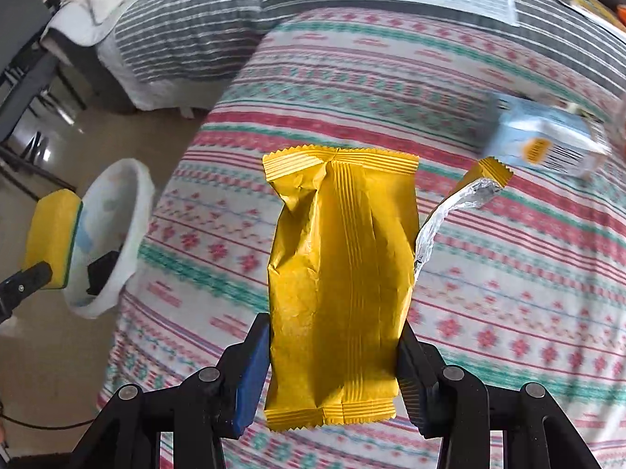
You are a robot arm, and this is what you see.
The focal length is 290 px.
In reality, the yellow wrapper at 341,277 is 5.2 centimeters wide.
